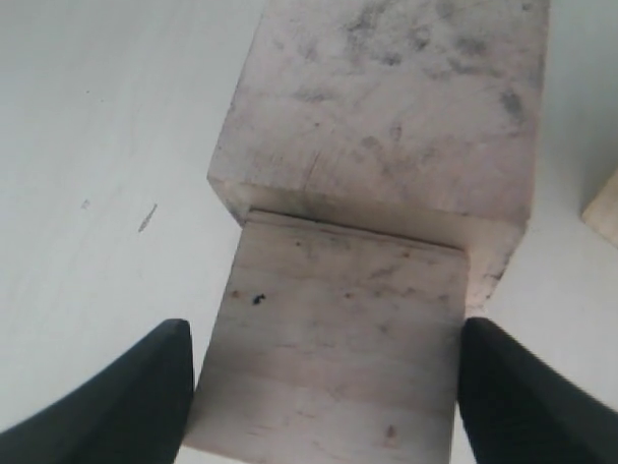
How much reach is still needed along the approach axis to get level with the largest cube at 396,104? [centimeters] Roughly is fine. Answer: About 2 centimeters along the axis.
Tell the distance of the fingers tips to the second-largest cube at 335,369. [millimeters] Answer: Looks like 8 millimeters.
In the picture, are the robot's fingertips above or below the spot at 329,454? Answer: In the picture, the robot's fingertips are above the spot at 329,454.
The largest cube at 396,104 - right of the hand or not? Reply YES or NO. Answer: YES
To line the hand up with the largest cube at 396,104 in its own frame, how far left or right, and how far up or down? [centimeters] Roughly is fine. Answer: Move 2 centimeters to the right and 6 centimeters up.
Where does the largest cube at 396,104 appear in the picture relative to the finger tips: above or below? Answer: The largest cube at 396,104 appears above the finger tips in the picture.
